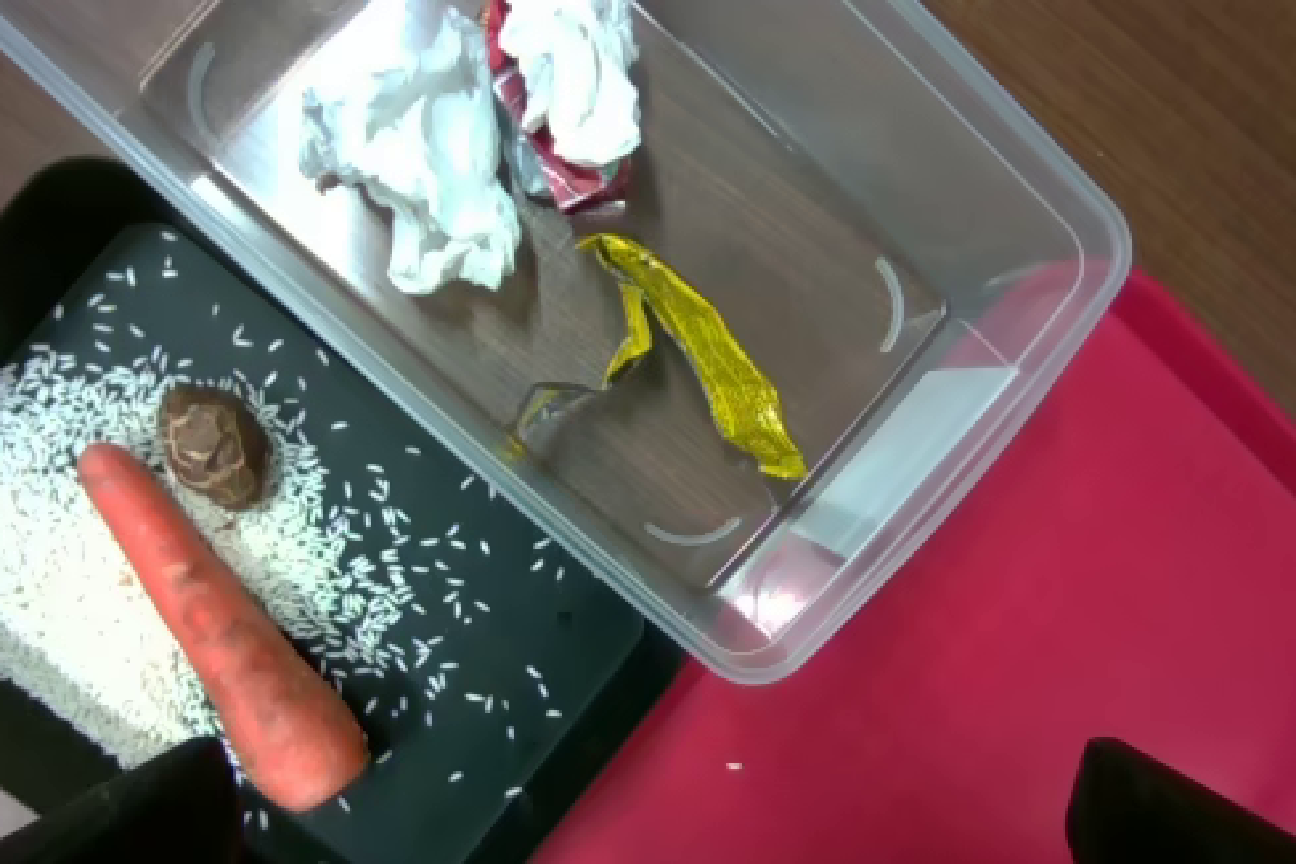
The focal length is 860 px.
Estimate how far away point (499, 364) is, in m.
0.335
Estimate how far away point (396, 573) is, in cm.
32.9
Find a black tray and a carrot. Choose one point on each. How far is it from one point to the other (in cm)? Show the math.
Black tray: pixel (433, 844), depth ≈ 33.4 cm
Carrot: pixel (292, 727), depth ≈ 29.1 cm
Difference in the image plane ≈ 6.8 cm
Depth difference = 33.4 − 29.1 = 4.3 cm
Distance = √(difference in the image plane² + depth difference²) = √(6.8² + 4.3²) = 8.0 cm
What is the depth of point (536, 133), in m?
0.308
